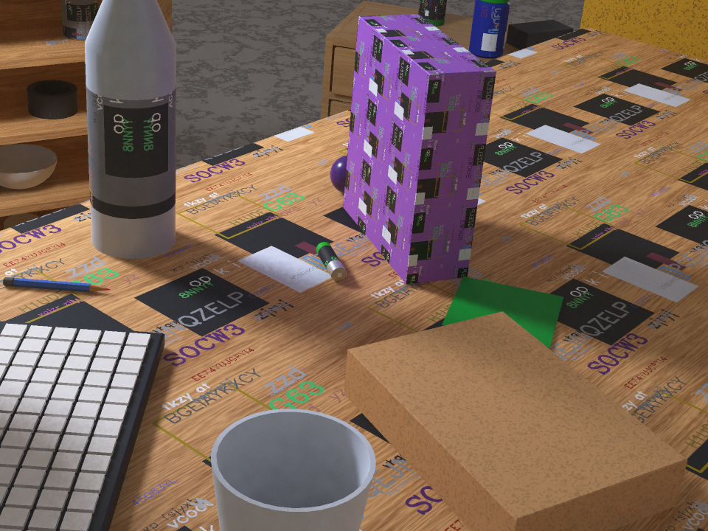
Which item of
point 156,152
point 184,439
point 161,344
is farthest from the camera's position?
point 156,152

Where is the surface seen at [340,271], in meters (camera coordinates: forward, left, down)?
(1.022, 0.012, 0.005)

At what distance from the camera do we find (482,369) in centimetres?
84.5

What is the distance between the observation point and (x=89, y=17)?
2.311 metres

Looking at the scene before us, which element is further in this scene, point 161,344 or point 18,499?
point 161,344

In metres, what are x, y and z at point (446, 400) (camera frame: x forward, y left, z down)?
(0.806, -0.064, 0.094)

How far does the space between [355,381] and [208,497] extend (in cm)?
15.1

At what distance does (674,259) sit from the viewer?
1.117 meters

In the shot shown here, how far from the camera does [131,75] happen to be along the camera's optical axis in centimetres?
95.3

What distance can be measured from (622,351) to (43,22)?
1790 mm

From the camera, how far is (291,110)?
12.563 feet

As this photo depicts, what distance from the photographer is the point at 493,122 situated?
1.402 metres

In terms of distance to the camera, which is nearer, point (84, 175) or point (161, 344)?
point (161, 344)

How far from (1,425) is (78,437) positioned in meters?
0.054

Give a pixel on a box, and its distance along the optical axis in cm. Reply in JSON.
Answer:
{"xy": [417, 145], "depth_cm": 97.6}

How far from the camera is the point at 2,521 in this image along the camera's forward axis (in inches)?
27.56

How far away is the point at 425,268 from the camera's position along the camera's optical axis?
103.0cm

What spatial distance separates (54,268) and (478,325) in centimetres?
37.6

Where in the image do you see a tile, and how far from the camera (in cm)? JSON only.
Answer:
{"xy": [509, 300], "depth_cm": 101.6}
